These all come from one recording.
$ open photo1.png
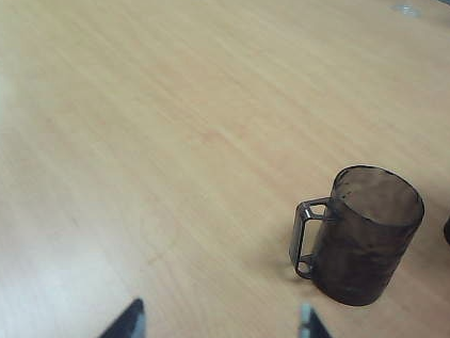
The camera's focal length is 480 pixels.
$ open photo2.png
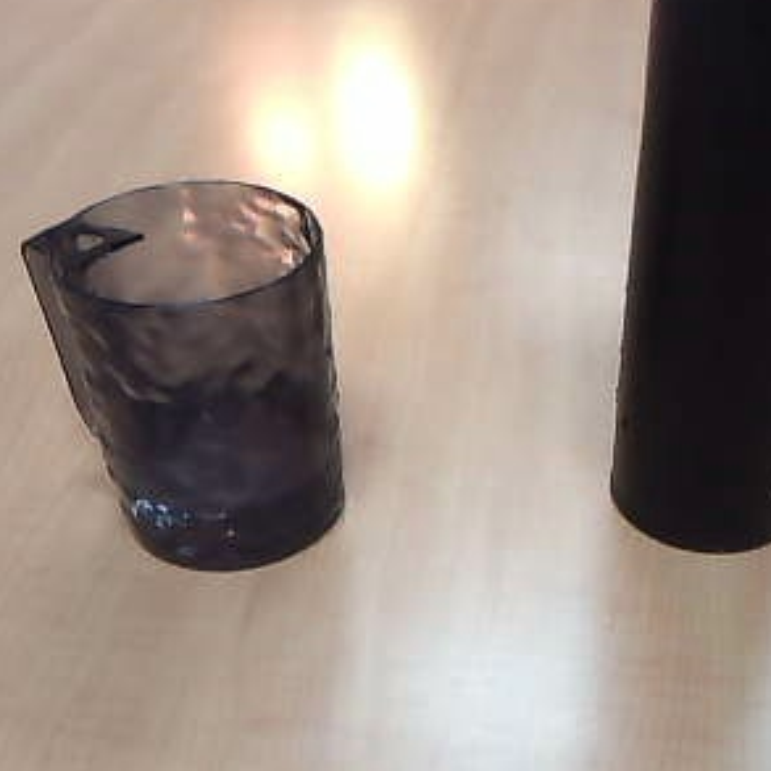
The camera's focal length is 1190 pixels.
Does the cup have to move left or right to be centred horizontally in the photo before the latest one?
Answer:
Left.
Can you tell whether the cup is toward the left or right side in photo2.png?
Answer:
Left.
